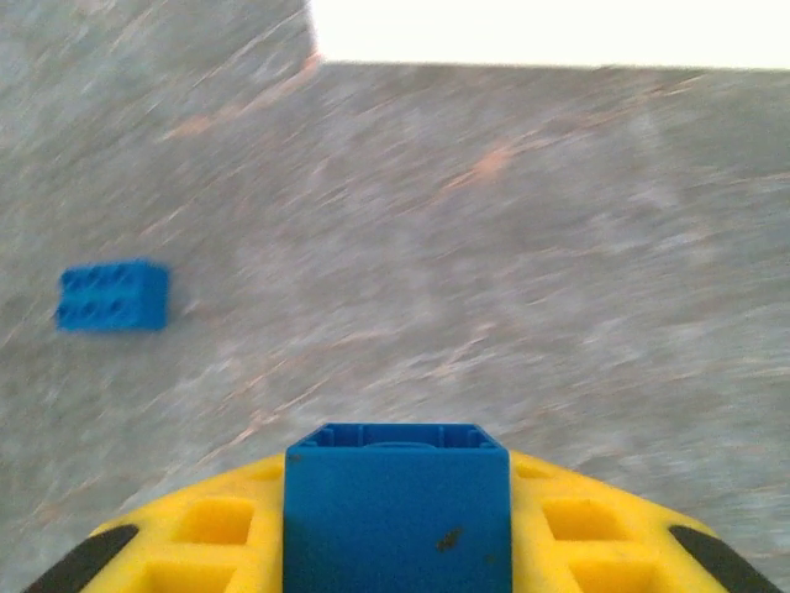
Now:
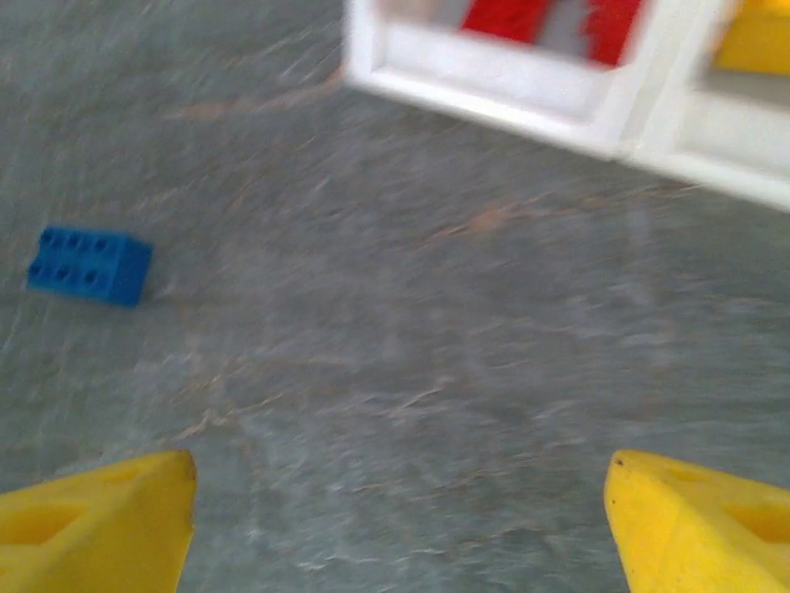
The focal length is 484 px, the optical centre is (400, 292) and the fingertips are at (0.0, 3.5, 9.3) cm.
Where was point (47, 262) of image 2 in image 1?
[72, 303]
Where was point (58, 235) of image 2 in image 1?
[77, 274]
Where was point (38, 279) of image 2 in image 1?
[67, 322]
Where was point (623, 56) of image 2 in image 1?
out of view
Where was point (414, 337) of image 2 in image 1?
[443, 293]
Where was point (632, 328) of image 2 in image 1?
[663, 232]
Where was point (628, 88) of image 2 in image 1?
out of view
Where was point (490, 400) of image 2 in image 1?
[535, 337]
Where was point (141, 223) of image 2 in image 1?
[153, 247]
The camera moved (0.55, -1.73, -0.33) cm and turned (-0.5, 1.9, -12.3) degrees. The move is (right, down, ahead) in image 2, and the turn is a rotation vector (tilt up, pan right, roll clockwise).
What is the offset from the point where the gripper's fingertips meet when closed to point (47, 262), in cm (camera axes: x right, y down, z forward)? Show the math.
Same point in image 1: (72, 303)
Lens distortion: small
With the camera's turn undone = (72, 303) rotated by (0.5, -1.9, 12.3) degrees = (54, 225)
Disparity in y = 225 - 262 = -37 px
Pixels from centre = 225 - 292 = -67 px
Depth = (focal length * move down - pixels from centre * move ahead) / disparity = (484 * (-1.73) - (-67) * (-0.33)) / (-37) = (-837.32 - 22.11) / (-37) = -859.43 / (-37) = 23.2 cm
Right of the camera ≈ -17.1 cm
Down from the camera ≈ -1.5 cm
From the fingertips = (right, down, depth) - fingertips = (-17.1, -1.5, 23.2) - (0.0, 3.5, 9.3) = (-17.1, -5.0, 13.9) cm
Is that point where the fingertips would close? no
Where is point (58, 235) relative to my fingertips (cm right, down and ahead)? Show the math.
Same point in image 1: (77, 274)
Lens distortion: small
With the camera's turn undone = (77, 274) rotated by (0.5, -1.9, 12.3) degrees = (65, 198)
Disparity in y = 198 - 235 = -37 px
Pixels from centre = 198 - 292 = -94 px
Depth = (focal length * move down - pixels from centre * move ahead) / disparity = (484 * (-1.73) - (-94) * (-0.33)) / (-37) = (-837.32 - 31.02) / (-37) = -868.34 / (-37) = 23.5 cm
Right of the camera ≈ -16.8 cm
Down from the camera ≈ -2.8 cm
From the fingertips = (right, down, depth) - fingertips = (-16.8, -2.8, 23.5) - (0.0, 3.5, 9.3) = (-16.8, -6.3, 14.2) cm
Is that point where the fingertips would close? no
